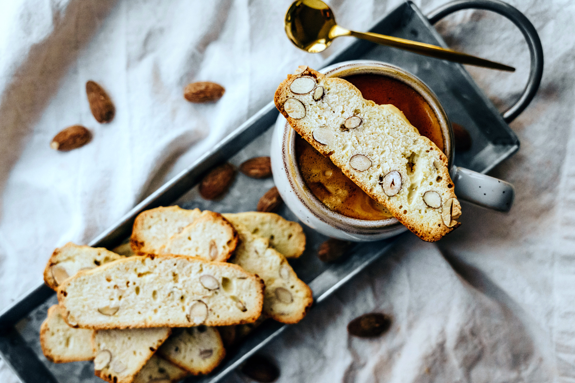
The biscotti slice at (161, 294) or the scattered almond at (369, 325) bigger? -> the biscotti slice
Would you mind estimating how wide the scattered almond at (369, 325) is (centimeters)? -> 1.4 cm
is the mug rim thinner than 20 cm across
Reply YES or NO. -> YES
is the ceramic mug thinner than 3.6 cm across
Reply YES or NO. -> NO
